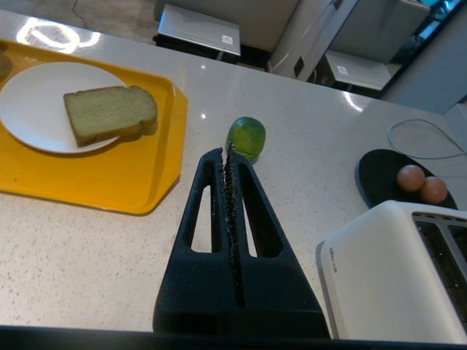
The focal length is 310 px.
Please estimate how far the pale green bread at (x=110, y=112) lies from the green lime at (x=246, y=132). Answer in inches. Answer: 8.4 inches.
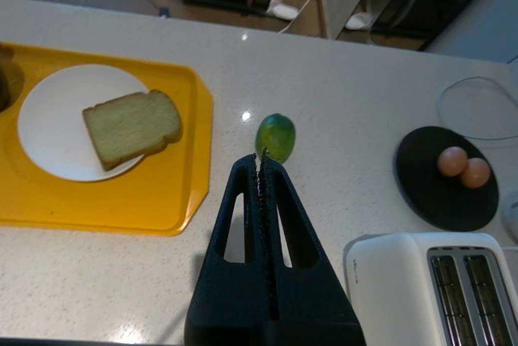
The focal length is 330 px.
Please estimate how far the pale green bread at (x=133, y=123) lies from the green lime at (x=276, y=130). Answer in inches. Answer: 8.5 inches.
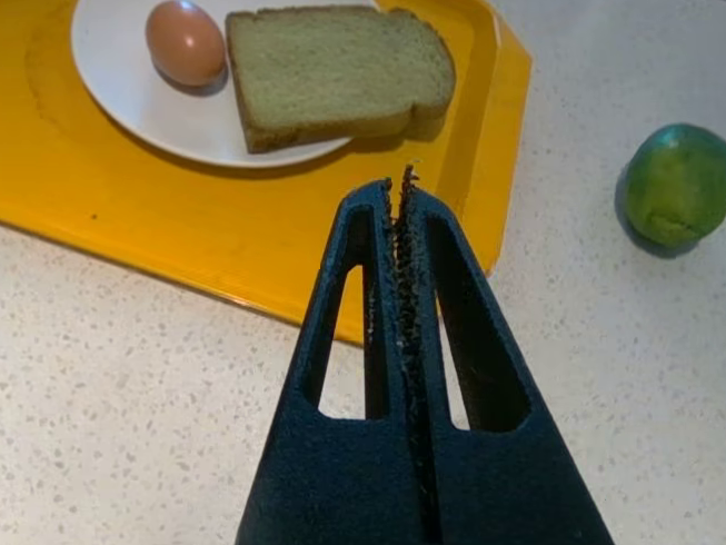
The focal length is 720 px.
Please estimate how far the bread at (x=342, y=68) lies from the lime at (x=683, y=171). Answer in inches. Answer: 8.2 inches.
